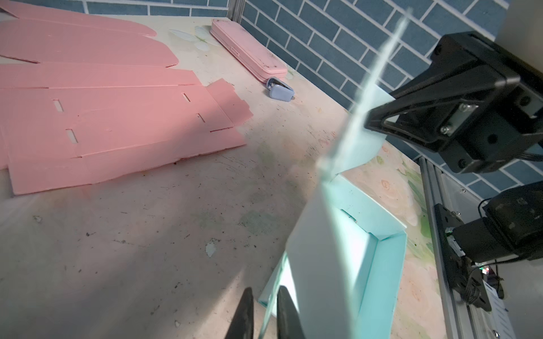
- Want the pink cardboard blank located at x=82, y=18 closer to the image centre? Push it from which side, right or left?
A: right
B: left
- B
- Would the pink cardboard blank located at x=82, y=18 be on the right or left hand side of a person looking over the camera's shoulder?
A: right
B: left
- B
